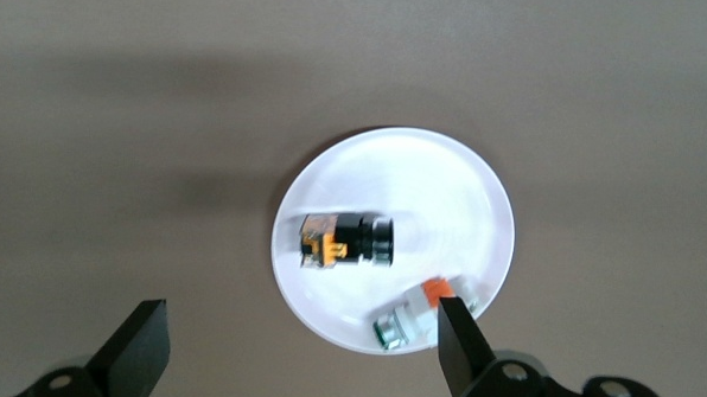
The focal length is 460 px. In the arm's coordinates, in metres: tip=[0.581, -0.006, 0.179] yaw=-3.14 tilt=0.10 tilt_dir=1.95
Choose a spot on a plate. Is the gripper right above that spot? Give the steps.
Plate: pixel (413, 175)
Where the gripper would land: (306, 172)
Error right in the image ≈ 0.081 m
Error up in the image ≈ -0.007 m
Image right, in the arm's axes = (cos(yaw), sin(yaw)) = (cos(-3.14), sin(-3.14)) = (-1.000, -0.002)
Image up, in the arm's axes = (-sin(yaw), cos(yaw)) = (0.002, -1.000)
Move = error right · image right + error up · image up = 0.081 · (-1.000, -0.002) + (-0.007) · (0.002, -1.000) = (-0.081, 0.007) m
Goal = tip + move = (0.581, -0.006) + (-0.081, 0.007) = (0.500, 0.001) m
Length of the move = √((-0.081)² + 0.007²) = 0.081 m
Lined up (within 0.02 m)? 0.081 ≥ 0.02, so no
